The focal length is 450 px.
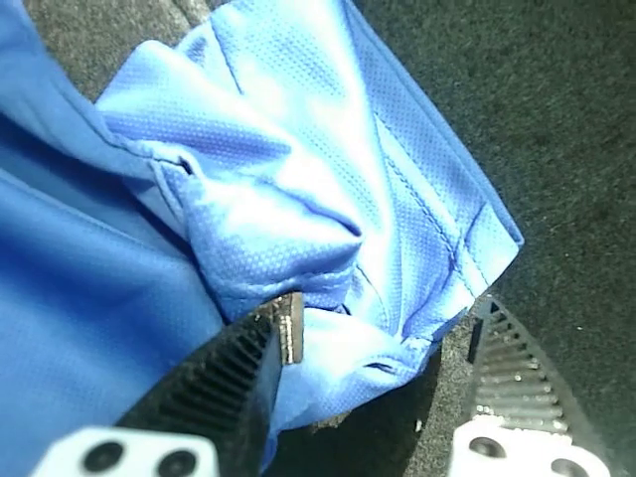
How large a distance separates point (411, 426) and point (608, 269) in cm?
8.9

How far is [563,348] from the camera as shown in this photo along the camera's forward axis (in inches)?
6.38

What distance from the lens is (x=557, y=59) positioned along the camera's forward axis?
151 mm

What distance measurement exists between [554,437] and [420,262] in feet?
0.209

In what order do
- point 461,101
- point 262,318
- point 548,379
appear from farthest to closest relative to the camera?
point 461,101
point 262,318
point 548,379

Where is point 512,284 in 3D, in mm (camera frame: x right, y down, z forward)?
(70, 19, 160)

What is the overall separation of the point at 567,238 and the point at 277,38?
11.8 cm

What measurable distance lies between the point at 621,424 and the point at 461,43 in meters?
0.147

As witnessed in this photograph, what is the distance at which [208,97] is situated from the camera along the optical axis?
128mm

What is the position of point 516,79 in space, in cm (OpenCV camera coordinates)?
(6.8, -5.1, 15.2)

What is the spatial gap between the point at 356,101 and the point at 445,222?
4.4cm

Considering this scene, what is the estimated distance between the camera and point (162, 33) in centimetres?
14.8

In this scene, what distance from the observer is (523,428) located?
8.2 cm

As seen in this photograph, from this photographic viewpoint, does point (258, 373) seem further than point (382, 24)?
No

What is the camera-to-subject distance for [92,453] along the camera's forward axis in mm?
73

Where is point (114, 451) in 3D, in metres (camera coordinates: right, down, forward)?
(-0.032, 0.035, 0.073)

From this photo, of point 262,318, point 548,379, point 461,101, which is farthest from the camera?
point 461,101

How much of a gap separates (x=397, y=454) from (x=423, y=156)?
10.9 cm

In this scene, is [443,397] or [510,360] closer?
[510,360]

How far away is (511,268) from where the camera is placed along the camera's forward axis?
0.524 feet

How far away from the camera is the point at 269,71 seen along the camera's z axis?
0.132 meters

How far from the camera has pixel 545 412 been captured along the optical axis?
0.085 m

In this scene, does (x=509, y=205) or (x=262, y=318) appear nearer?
(x=262, y=318)
